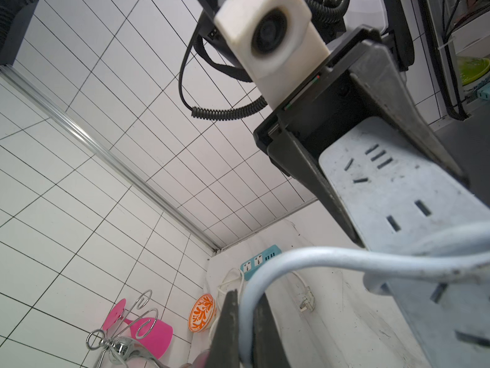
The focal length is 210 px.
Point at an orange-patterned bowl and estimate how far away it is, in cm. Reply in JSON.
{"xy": [203, 314], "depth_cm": 68.2}
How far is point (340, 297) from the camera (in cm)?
49.4
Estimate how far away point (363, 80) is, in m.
0.12
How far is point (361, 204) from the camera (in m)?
0.11
